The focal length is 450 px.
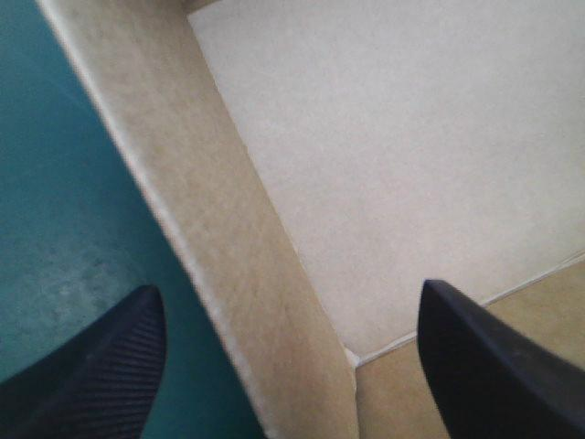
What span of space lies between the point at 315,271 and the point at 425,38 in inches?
4.52

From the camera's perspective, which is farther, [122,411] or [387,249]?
[387,249]

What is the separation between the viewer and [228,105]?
0.644 feet

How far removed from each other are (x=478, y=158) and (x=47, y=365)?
18.9 centimetres

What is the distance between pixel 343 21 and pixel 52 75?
124 millimetres

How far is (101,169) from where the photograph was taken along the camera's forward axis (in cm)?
19.7

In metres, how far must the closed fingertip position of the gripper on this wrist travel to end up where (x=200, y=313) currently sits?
0.104

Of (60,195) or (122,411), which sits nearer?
(122,411)

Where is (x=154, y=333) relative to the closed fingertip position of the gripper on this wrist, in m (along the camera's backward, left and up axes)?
(0.011, 0.034, -0.001)

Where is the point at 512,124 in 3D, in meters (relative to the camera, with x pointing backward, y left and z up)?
(-0.208, -0.102, 0.033)

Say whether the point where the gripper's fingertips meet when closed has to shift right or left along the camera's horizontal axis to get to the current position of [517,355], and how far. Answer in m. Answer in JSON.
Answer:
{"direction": "right", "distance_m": 0.039}

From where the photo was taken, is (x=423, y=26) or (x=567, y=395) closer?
(x=567, y=395)

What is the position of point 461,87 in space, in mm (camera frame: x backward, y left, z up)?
(-204, -77, 49)

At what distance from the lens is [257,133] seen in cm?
19.9

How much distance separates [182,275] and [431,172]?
124 mm

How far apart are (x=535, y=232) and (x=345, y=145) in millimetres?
101

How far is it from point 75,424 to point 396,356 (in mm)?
171

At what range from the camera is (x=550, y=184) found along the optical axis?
215mm

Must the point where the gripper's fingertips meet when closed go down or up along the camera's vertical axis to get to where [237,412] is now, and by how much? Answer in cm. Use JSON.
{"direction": "down", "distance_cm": 7.3}

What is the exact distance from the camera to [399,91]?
202 mm

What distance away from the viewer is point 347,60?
198mm

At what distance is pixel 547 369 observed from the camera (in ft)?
0.250

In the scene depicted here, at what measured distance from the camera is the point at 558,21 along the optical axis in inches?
7.98

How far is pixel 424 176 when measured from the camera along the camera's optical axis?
209 mm

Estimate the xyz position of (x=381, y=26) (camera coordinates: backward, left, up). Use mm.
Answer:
(-196, -40, 74)
